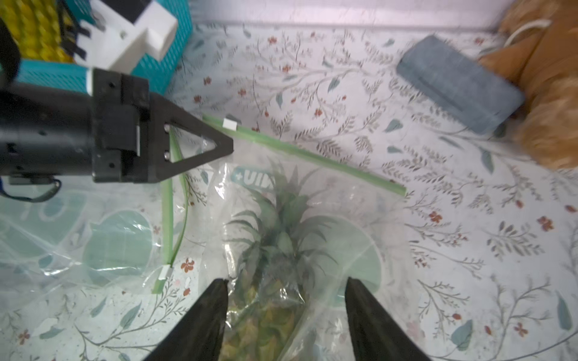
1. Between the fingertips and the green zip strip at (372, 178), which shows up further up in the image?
The green zip strip at (372, 178).
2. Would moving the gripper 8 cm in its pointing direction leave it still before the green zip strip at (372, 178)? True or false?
True.
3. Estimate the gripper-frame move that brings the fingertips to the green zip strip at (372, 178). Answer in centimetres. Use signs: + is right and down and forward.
11.8, 4.0, 19.1
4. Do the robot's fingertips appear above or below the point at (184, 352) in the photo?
Above.
